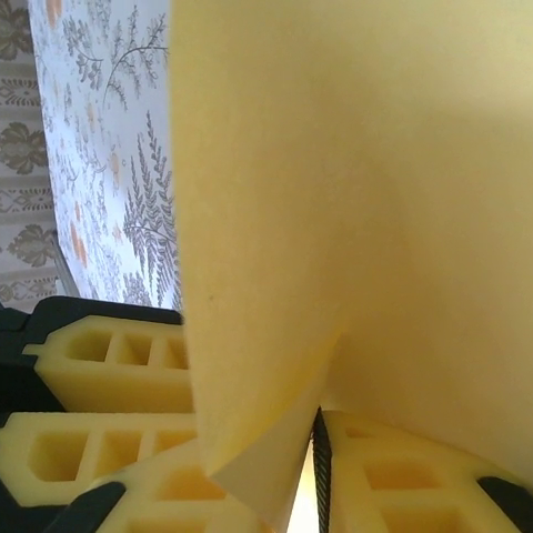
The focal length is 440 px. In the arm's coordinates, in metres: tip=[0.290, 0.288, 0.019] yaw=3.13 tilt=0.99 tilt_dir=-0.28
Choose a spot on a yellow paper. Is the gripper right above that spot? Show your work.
Yellow paper: pixel (419, 171)
Going straight down, the gripper lands at: (341, 414)
Offset right in the image ≈ 0.022 m
Offset up in the image ≈ 0.054 m
Image right, in the arm's axes = (cos(yaw), sin(yaw)) = (cos(3.13), sin(3.13)) = (-1.000, 0.012)
Image up, in the arm's axes = (-sin(yaw), cos(yaw)) = (-0.012, -1.000)
Move = offset right × image right + offset up × image up = 0.022 × (-1.000, 0.012) + 0.054 × (-0.012, -1.000) = (-0.023, -0.054) m
New position = tip + move = (0.290, 0.288) + (-0.023, -0.054) = (0.267, 0.234) m
Length of the move = √((-0.023)² + (-0.054)²) = 0.059 m
Lined up (within 0.02 m)? 0.059 ≥ 0.02, so no
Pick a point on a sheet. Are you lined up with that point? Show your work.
Sheet: pixel (100, 49)
Going straight down, the gripper lands at: (341, 414)
Offset right in the image ≈ -0.192 m
Offset up in the image ≈ 0.121 m
Image right, in the arm's axes = (cos(yaw), sin(yaw)) = (cos(3.13), sin(3.13)) = (-1.000, 0.012)
Image up, in the arm's axes = (-sin(yaw), cos(yaw)) = (-0.012, -1.000)
Move = offset right × image right + offset up × image up = -0.192 × (-1.000, 0.012) + 0.121 × (-0.012, -1.000) = (0.191, -0.123) m
New position = tip + move = (0.290, 0.288) + (0.191, -0.123) = (0.481, 0.165) m
Length of the move = √(0.191² + (-0.123)²) = 0.227 m
Lined up (within 0.02 m)? 0.227 ≥ 0.02, so no
